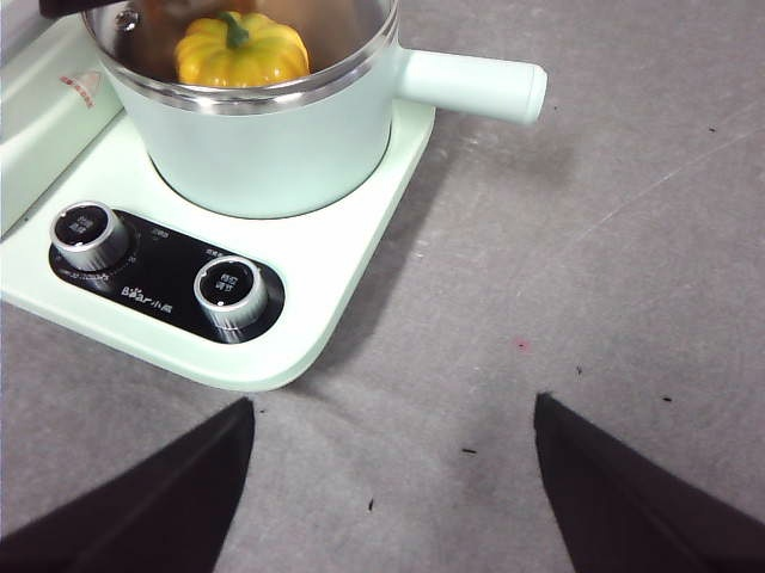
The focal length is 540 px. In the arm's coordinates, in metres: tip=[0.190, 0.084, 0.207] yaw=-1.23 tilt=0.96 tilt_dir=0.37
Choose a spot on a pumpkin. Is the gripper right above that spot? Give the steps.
Pumpkin: pixel (242, 50)
Where the gripper would land: (400, 543)
Error right in the image ≈ -0.091 m
Error up in the image ≈ 0.240 m
Image right, in the arm's axes = (cos(yaw), sin(yaw)) = (cos(-1.23), sin(-1.23)) = (0.334, -0.942)
Image up, in the arm's axes = (-sin(yaw), cos(yaw)) = (0.942, 0.334)
Move = error right × image right + error up × image up = -0.091 × (0.334, -0.942) + 0.240 × (0.942, 0.334) = (0.196, 0.166) m
New position = tip + move = (0.190, 0.084) + (0.196, 0.166) = (0.386, 0.250) m
Distance to move = √(0.196² + 0.166²) = 0.257 m
Lined up (within 0.02 m)? 0.257 ≥ 0.02, so no
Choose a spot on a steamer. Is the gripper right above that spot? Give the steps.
Steamer: pixel (276, 143)
Where the gripper would land: (400, 543)
Error right in the image ≈ -0.061 m
Error up in the image ≈ 0.161 m
Image right, in the arm's axes = (cos(yaw), sin(yaw)) = (cos(-1.23), sin(-1.23)) = (0.334, -0.942)
Image up, in the arm's axes = (-sin(yaw), cos(yaw)) = (0.942, 0.334)
Move = error right × image right + error up × image up = -0.061 × (0.334, -0.942) + 0.161 × (0.942, 0.334) = (0.131, 0.111) m
New position = tip + move = (0.190, 0.084) + (0.131, 0.111) = (0.321, 0.195) m
Distance to move = √(0.131² + 0.111²) = 0.172 m
Lined up (within 0.02 m)? 0.172 ≥ 0.02, so no
